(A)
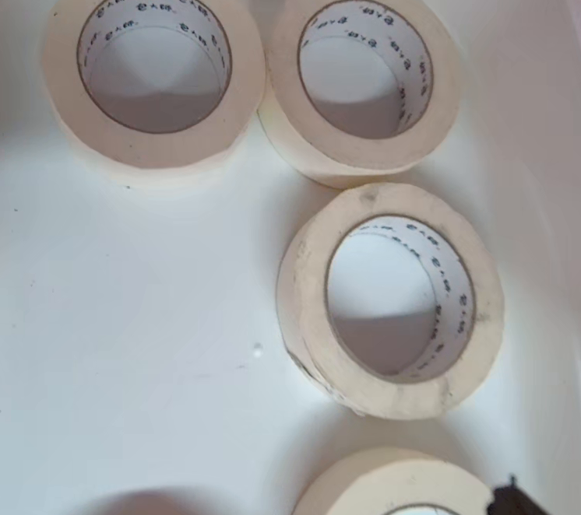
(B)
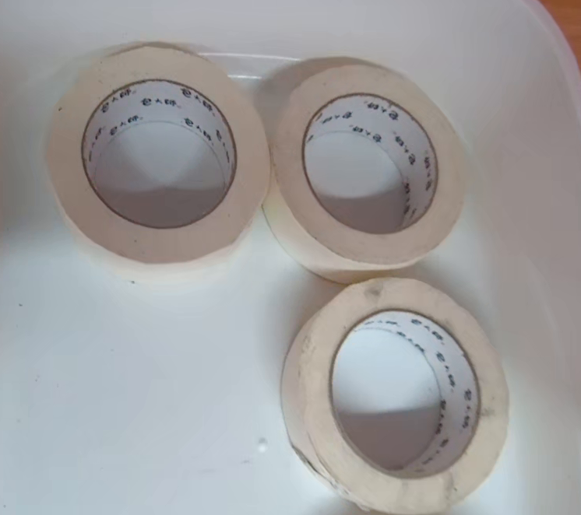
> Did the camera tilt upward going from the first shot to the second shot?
yes
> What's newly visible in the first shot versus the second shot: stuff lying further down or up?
down
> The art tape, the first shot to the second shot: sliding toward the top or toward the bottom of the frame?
toward the bottom
